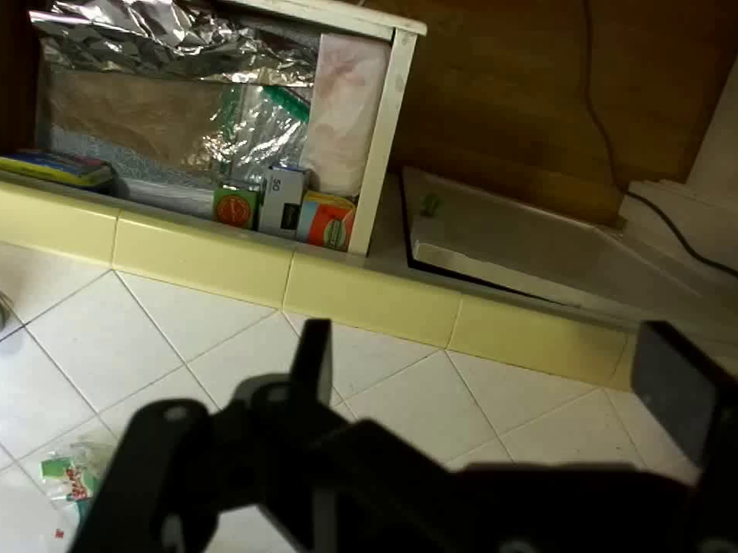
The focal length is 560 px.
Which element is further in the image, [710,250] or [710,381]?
[710,250]

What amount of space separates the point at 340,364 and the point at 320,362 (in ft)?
1.31

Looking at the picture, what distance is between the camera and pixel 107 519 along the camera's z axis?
0.08 metres

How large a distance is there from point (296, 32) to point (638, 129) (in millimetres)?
1010

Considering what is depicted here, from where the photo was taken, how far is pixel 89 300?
0.52m

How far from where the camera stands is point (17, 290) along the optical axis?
1.700 ft

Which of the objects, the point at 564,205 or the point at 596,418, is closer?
the point at 596,418

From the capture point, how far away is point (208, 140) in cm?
65.9

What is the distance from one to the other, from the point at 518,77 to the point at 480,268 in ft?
2.85

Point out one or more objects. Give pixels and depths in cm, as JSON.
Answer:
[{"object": "filled drawer", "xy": [377, 138], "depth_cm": 58.1}]

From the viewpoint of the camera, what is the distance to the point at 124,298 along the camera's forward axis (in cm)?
51.5

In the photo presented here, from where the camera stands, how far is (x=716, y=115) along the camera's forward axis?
1.28 metres

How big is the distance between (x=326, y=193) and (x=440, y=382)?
0.25 meters

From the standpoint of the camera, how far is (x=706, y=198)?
3.635 feet

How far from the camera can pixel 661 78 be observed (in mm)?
1276

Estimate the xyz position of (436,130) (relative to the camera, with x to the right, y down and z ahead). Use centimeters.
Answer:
(15.8, -34.2, 132.2)

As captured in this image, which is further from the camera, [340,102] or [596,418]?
[340,102]

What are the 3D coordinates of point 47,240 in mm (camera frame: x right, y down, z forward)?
(-282, -31, 498)
